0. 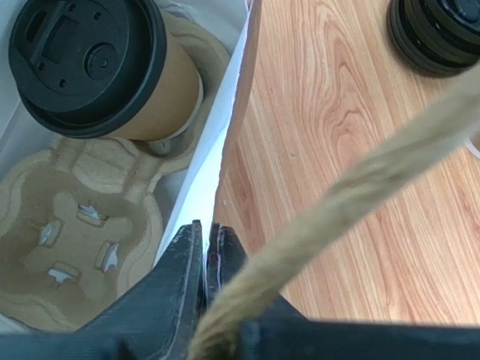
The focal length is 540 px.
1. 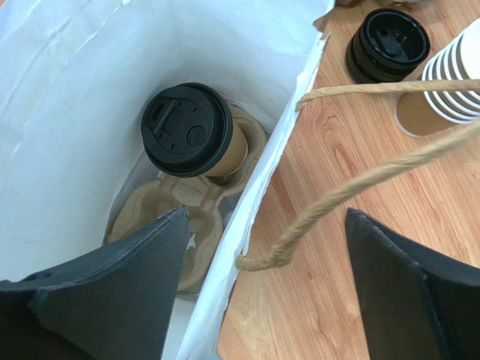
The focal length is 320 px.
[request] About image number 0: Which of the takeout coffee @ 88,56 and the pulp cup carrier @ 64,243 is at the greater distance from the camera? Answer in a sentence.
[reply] The pulp cup carrier is farther.
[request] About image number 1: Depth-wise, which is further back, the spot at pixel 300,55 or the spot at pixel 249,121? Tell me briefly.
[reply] Farther: the spot at pixel 249,121
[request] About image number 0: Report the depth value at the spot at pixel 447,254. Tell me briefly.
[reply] 42.6 cm from the camera.
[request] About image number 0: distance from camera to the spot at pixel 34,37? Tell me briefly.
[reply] Roughly 26.0 cm.
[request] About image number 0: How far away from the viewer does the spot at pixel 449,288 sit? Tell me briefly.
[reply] Estimated at 42.0 cm.
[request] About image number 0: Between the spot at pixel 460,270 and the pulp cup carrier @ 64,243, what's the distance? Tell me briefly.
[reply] Best guess: 29.7 cm.
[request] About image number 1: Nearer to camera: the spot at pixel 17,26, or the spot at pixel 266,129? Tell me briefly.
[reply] The spot at pixel 17,26, by the look of it.
